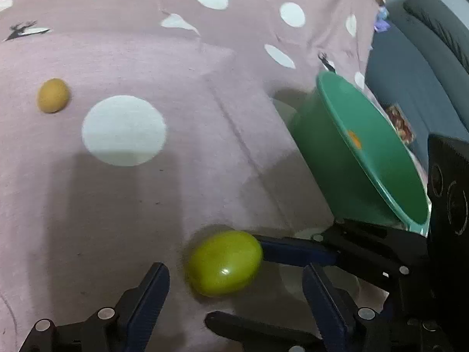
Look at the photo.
Between the green fruit at <224, 264> and the spotted cloth at <175, 43>, the one closer to the camera is the green fruit.
The green fruit at <224, 264> measures 0.05 metres across.
